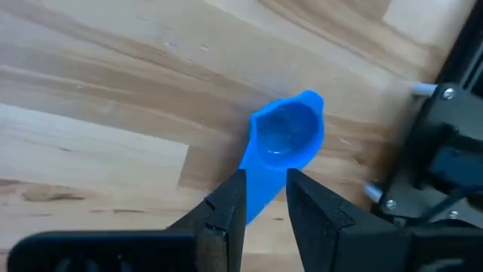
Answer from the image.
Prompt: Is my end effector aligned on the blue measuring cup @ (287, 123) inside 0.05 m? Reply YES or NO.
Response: YES

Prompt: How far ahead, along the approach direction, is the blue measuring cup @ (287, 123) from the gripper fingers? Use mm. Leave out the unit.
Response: 75

